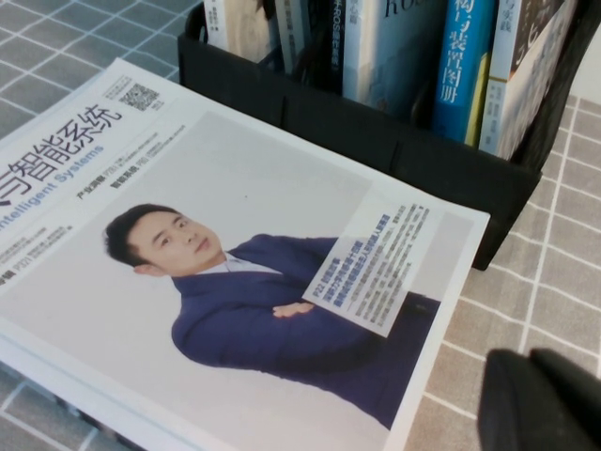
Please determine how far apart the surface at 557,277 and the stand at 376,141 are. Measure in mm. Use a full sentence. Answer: The distance of the surface at 557,277 from the stand at 376,141 is about 163 millimetres.
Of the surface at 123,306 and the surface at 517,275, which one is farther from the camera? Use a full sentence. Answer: Of the surface at 517,275 and the surface at 123,306, the camera is farther from the surface at 517,275.
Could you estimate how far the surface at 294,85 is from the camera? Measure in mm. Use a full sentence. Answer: Seen from the camera, the surface at 294,85 lies at a depth of 365 millimetres.
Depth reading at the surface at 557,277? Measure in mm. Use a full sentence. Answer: Seen from the camera, the surface at 557,277 lies at a depth of 402 millimetres.
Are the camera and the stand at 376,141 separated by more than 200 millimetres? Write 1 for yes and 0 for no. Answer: 1
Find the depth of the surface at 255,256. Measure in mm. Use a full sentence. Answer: The surface at 255,256 has a depth from the camera of 325 millimetres.
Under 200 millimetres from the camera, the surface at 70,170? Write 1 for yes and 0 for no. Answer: 0
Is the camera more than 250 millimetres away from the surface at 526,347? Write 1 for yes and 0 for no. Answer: 1
